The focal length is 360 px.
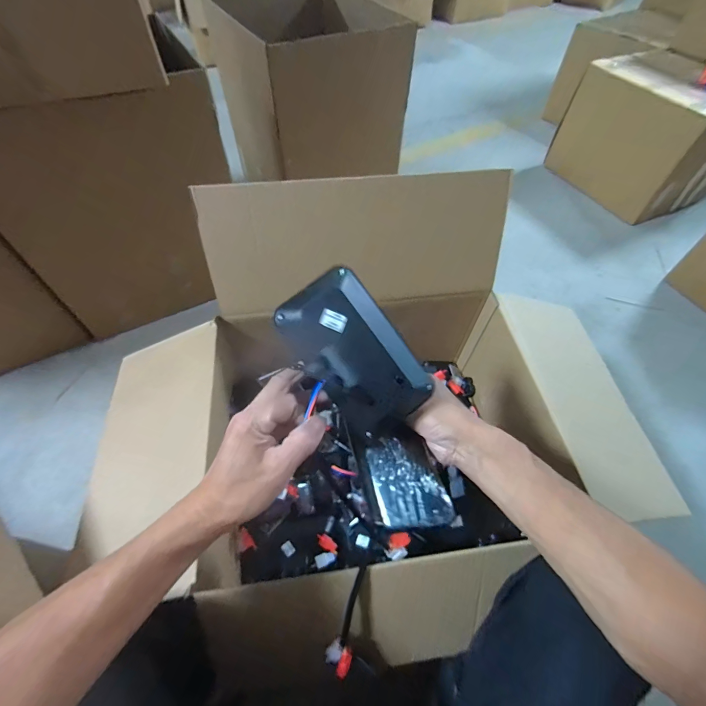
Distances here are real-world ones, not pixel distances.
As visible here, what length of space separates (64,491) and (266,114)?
124.4cm

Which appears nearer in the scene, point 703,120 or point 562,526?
point 562,526

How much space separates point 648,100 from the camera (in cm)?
120.6

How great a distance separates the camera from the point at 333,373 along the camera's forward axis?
0.319 metres

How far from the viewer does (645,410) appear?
0.999 metres

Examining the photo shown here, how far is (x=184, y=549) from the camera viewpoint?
27.7 centimetres

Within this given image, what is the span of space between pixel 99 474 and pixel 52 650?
0.387 meters

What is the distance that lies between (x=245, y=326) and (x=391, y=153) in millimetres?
819

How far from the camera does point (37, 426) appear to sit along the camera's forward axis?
96.9 centimetres

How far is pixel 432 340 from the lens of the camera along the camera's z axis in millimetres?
809

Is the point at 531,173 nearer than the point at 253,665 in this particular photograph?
No

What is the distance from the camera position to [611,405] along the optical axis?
2.125ft

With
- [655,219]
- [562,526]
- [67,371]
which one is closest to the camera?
[562,526]

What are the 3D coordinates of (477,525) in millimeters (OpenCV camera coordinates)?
(213, 294, 617)

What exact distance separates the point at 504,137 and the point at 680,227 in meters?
0.924

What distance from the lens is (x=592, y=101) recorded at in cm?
134.9

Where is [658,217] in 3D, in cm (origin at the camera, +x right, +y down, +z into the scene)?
(118.1, -52.4, 139.8)

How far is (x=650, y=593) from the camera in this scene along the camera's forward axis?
0.279 metres

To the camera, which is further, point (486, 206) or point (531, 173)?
point (531, 173)

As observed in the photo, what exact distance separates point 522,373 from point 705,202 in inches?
56.74

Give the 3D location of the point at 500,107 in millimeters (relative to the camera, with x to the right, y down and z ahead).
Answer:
(872, -1451, 2134)

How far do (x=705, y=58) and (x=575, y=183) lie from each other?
500 millimetres

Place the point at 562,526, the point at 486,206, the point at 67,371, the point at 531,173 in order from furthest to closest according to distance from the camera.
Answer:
the point at 531,173 > the point at 67,371 > the point at 486,206 > the point at 562,526
